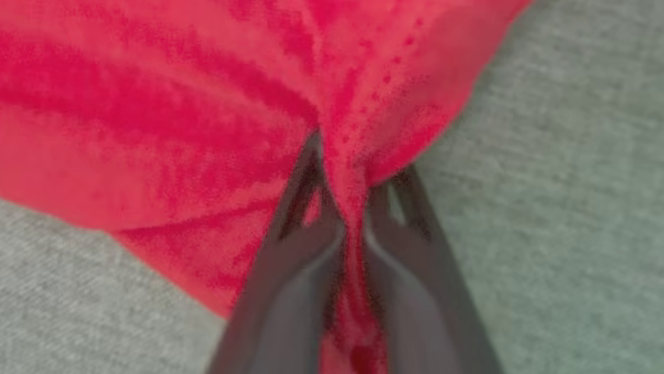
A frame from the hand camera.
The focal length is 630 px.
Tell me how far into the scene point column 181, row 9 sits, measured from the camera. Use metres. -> About 0.098 m from the camera.
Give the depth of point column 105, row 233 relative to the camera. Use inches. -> Close to 4.5 in.
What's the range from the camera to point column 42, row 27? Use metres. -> Its depth is about 0.104 m.
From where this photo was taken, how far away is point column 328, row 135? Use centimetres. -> Roughly 9.3 cm from the viewpoint.
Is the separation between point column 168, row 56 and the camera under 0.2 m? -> Yes
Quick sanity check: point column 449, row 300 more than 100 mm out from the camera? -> No
